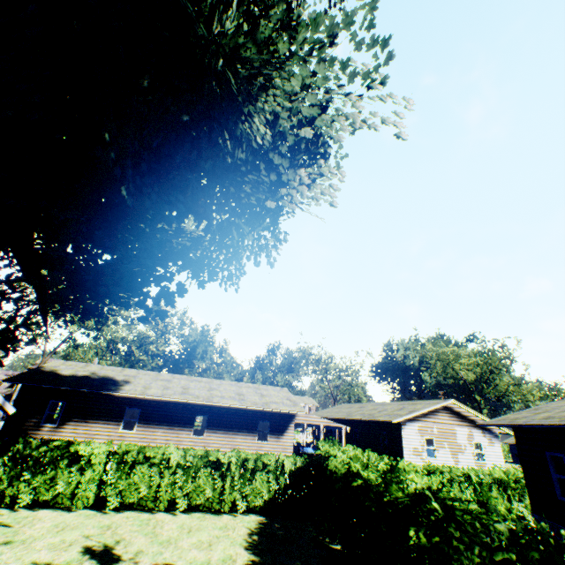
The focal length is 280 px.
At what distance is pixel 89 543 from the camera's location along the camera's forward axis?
838cm

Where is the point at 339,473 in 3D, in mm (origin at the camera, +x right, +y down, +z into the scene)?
(1696, 5693, 8414)

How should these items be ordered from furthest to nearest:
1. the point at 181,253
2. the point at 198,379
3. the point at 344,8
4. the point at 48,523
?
the point at 198,379
the point at 181,253
the point at 48,523
the point at 344,8

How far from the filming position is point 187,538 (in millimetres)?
9344

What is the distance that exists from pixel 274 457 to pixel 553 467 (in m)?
11.4

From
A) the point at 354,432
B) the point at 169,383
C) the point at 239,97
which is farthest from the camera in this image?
the point at 354,432

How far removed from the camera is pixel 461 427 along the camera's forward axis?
82.1 feet

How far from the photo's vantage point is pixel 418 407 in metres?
25.4

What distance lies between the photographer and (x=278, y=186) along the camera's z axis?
12.7 metres

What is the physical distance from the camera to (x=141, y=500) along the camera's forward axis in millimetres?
11344

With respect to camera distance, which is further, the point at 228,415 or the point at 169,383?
the point at 169,383

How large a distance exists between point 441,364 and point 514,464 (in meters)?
21.5

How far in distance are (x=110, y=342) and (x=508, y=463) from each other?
8103 centimetres

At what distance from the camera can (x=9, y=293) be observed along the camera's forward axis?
27.9ft

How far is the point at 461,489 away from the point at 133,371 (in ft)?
84.6

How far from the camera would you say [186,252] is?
47.2ft

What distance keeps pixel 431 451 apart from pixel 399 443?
12872 millimetres

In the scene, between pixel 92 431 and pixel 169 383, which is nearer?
pixel 92 431

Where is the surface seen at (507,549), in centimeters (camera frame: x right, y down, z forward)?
(222, 264, 279)

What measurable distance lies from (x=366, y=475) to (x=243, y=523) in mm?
7051

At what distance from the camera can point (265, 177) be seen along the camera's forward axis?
8.25 metres

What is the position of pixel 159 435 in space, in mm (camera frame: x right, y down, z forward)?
(-9087, 11301, 20844)

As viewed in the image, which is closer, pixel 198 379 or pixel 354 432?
pixel 198 379
